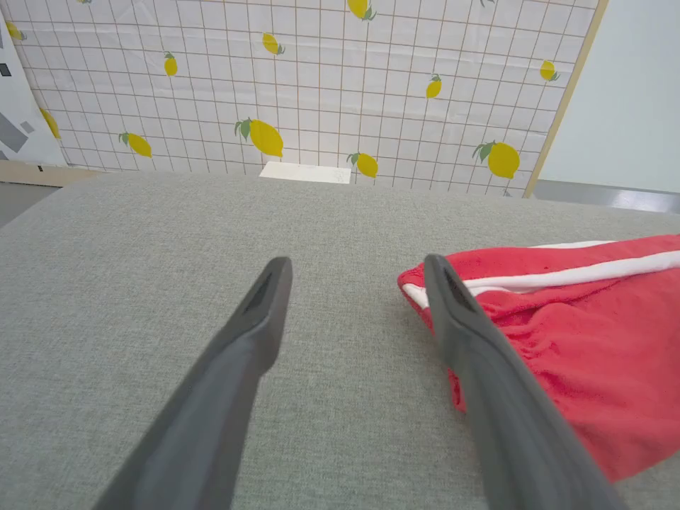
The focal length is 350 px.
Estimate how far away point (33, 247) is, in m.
0.289
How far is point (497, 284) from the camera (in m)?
0.218
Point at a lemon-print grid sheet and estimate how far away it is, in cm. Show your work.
Location: (317, 85)
Edges: (35, 98), (570, 98)
Apparent size = 570 - 35 = 535 px
Physical size ≈ 126.9 cm
Depth = focal length · physical size / apparent size = 350 · 126.9 / 535 = 83.0 cm
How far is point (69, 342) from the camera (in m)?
0.208
